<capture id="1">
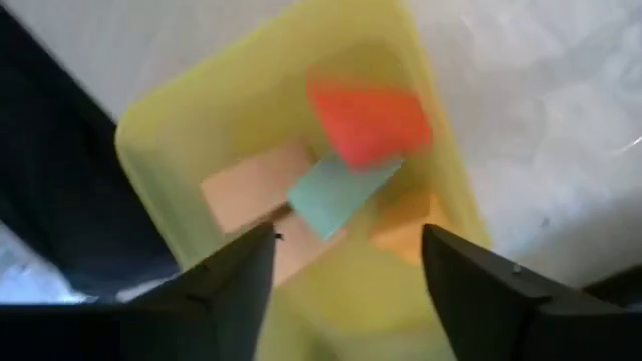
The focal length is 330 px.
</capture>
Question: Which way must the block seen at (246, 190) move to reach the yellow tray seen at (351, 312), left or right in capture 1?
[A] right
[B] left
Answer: [A]

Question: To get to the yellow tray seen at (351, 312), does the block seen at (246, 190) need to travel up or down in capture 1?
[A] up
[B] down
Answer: [B]

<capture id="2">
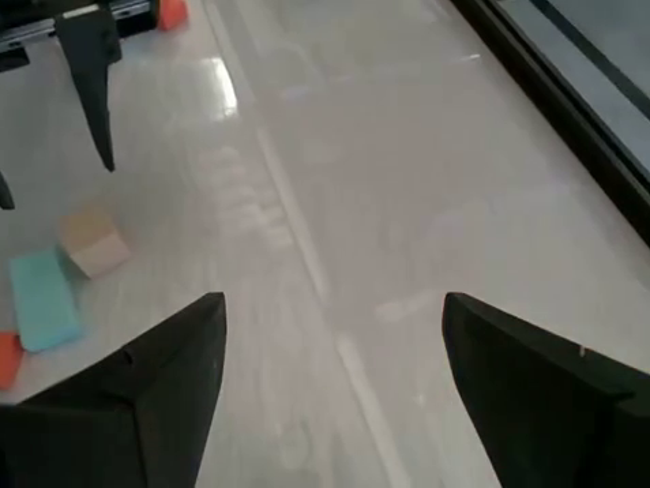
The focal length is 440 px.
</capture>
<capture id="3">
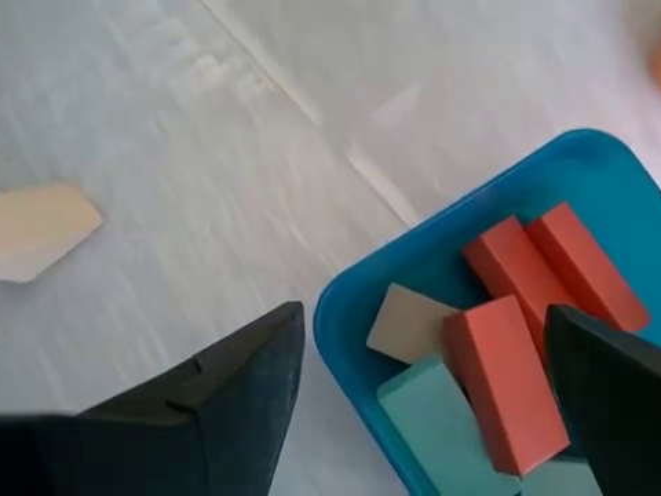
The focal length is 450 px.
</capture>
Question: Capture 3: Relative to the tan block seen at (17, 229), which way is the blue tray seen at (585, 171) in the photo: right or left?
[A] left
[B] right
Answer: [B]

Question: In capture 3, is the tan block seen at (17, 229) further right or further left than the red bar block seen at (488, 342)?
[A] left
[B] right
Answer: [A]

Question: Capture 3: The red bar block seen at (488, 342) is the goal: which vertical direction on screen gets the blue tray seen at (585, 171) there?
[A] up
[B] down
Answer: [B]

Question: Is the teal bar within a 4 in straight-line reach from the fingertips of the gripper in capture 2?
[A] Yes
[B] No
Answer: [B]

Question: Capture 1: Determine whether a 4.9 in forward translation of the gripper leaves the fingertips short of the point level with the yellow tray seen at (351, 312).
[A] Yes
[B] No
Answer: [B]

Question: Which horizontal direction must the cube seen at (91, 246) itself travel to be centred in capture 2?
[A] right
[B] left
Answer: [A]

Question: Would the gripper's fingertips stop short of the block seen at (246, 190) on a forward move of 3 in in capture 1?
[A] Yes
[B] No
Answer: [B]

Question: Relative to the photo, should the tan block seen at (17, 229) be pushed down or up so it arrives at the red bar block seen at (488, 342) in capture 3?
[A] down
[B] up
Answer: [A]

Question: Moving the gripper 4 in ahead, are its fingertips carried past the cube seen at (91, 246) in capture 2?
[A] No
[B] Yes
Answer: [A]

